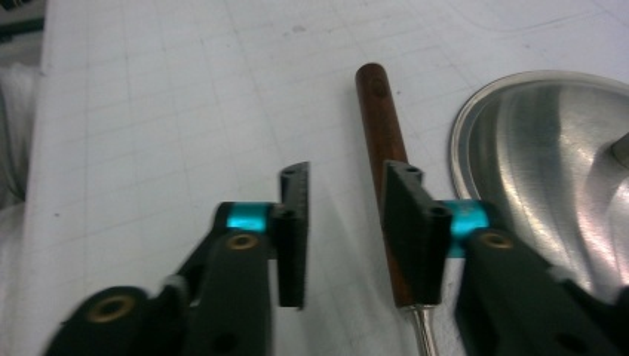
[request] I'm checking: the surface at <153, 126> further than 20 inches from the camera? (yes/no)
[reply] No
[request] Does the surface at <137, 202> lie beyond 8 inches of the camera? (yes/no)
[reply] No
[request] Depth reading at the surface at <456, 226>? No need to be exact. Say it as you would aloud.
[reply] Three inches
[request] Estimate depth: the surface at <33, 152>. No need to be exact. Say it as you would aloud.
[reply] Seven inches
[request] Is the surface at <591, 73> at a shallower depth than the surface at <576, 235>? (yes/no)
[reply] No
